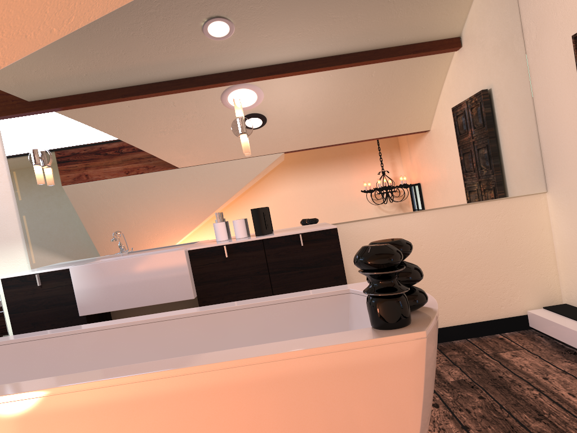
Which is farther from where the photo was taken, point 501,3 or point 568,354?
point 501,3

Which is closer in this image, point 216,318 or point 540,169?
point 216,318

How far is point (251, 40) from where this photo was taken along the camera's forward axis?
3050 millimetres

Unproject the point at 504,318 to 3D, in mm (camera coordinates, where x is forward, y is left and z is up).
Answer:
(3142, -1360, -518)

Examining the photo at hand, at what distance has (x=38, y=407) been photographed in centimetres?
116

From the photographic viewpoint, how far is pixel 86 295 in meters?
2.65

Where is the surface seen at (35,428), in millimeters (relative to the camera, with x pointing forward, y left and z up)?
(1167, 592, -449)

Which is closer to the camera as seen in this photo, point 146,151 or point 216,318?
point 216,318

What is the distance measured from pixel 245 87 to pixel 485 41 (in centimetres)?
150

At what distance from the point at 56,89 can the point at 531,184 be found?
2.96 meters

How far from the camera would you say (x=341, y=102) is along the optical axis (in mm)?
3056

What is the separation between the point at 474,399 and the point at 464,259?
1.06 metres

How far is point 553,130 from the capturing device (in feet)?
9.57

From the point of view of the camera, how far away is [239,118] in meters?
2.97

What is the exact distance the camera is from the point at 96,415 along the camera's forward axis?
3.82 feet

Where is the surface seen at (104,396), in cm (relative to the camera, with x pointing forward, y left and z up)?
(116, 43, -37)

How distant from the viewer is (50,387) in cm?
116

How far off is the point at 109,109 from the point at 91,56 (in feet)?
1.12

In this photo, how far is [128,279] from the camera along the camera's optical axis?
8.67 feet

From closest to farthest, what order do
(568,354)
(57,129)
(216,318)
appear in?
(216,318)
(568,354)
(57,129)

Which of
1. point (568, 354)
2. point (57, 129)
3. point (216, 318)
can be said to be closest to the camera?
point (216, 318)

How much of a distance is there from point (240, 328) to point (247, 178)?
1.40 m

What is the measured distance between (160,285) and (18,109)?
1459 mm
